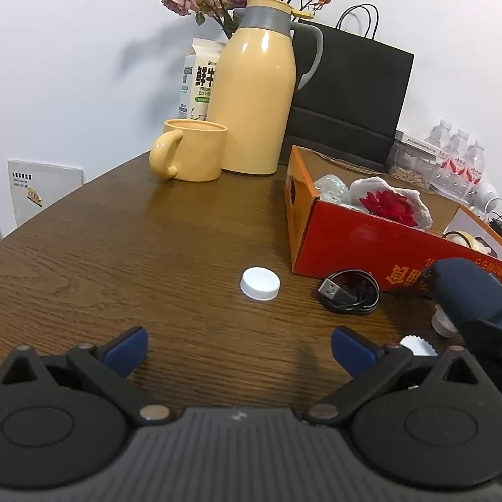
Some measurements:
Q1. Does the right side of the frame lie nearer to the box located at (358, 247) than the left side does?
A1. yes

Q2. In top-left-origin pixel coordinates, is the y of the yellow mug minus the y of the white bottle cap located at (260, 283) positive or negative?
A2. negative

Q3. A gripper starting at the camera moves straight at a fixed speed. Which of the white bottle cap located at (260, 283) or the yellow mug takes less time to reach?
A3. the white bottle cap

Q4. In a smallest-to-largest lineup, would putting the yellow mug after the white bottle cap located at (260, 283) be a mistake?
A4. no

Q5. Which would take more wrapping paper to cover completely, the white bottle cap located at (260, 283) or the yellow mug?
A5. the yellow mug

